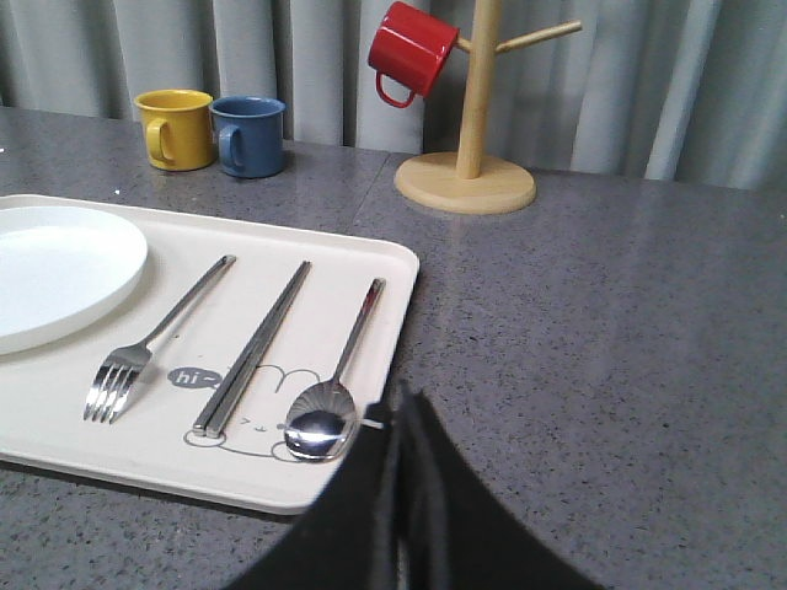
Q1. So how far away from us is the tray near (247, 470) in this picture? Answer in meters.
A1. 0.304 meters

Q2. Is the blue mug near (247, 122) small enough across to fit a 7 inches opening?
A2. yes

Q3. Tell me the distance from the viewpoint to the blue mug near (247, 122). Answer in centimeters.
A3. 60.0 centimeters

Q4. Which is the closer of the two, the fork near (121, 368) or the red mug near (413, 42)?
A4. the fork

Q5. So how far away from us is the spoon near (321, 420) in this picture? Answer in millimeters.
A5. 327 millimeters

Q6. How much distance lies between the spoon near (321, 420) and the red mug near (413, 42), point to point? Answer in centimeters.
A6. 38.9 centimeters

